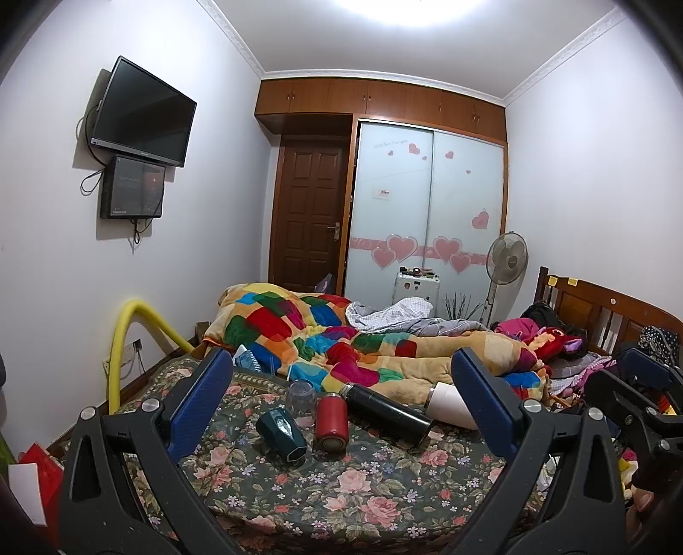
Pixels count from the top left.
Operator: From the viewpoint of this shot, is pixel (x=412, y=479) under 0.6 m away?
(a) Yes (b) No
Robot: (a)
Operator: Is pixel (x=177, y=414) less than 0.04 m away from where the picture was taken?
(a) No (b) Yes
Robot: (a)
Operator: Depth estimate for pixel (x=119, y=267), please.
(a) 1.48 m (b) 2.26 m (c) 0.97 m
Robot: (c)
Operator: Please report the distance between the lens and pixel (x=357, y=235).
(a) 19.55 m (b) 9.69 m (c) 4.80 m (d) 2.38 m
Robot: (d)
